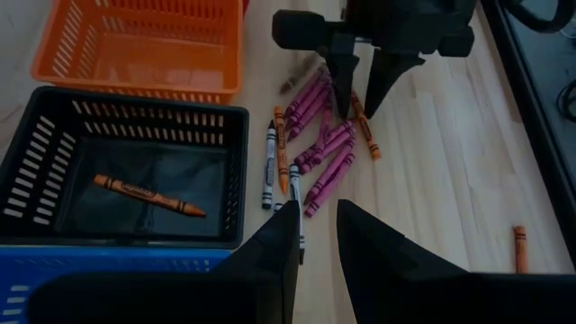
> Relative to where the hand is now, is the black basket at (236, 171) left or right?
Looks like left.
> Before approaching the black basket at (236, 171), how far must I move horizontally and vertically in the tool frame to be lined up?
It's 5.5cm to the left and 3.3cm down.
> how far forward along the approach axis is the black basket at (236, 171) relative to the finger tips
The black basket at (236, 171): 12.2cm.
